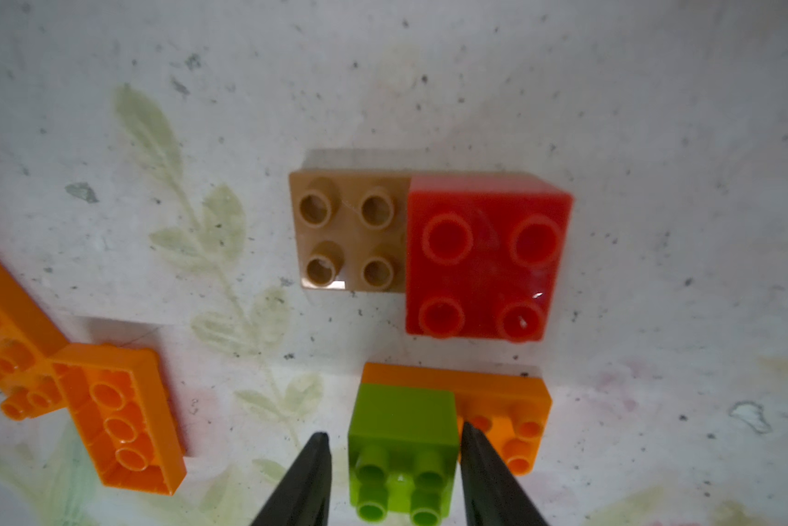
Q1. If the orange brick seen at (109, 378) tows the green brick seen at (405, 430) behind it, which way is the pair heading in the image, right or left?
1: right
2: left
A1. 2

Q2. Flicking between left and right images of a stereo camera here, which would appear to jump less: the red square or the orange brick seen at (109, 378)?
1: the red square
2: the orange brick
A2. 2

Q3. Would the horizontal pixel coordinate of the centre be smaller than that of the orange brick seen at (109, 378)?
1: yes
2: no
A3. 2

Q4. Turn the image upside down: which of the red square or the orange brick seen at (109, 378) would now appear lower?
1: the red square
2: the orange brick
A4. 1

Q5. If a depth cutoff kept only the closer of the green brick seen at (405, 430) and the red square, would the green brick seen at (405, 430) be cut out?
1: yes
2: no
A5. 1

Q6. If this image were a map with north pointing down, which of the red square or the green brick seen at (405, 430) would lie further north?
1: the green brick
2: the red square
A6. 1

